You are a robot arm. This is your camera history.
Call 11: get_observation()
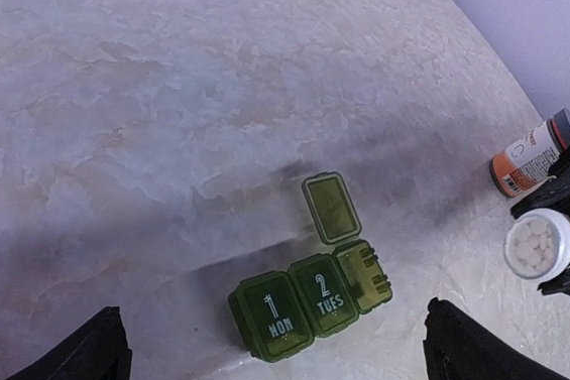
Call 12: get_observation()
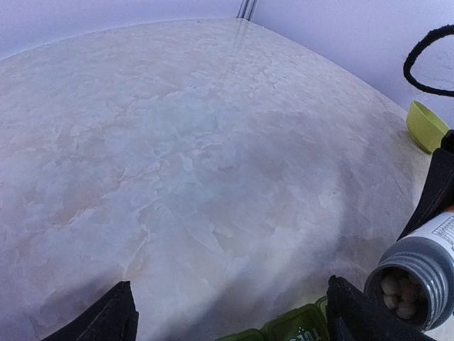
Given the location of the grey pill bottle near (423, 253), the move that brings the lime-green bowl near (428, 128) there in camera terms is 22.6 centimetres left, 10.4 centimetres down and 21.7 centimetres back.
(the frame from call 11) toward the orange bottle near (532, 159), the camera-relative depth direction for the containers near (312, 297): farther
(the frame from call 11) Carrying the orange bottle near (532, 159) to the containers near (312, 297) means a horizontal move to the left in the frame.
